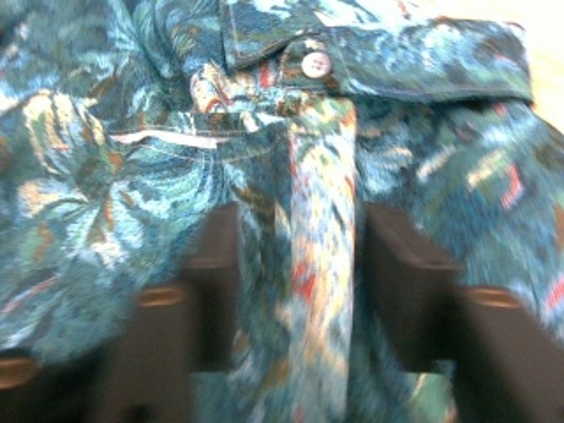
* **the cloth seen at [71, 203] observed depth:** 131 mm
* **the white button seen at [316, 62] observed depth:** 149 mm
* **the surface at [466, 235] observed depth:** 109 mm
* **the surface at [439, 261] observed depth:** 72 mm
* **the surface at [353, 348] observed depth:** 94 mm
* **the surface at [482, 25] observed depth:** 159 mm
